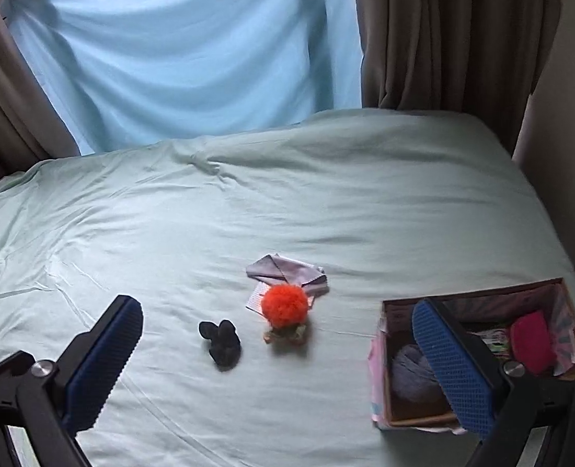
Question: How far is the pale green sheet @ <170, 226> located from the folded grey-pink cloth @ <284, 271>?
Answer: ~11.2 inches

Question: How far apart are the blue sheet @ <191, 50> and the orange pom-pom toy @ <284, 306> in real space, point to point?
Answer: ~32.0 inches

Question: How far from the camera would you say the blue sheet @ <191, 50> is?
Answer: ~32.8 inches

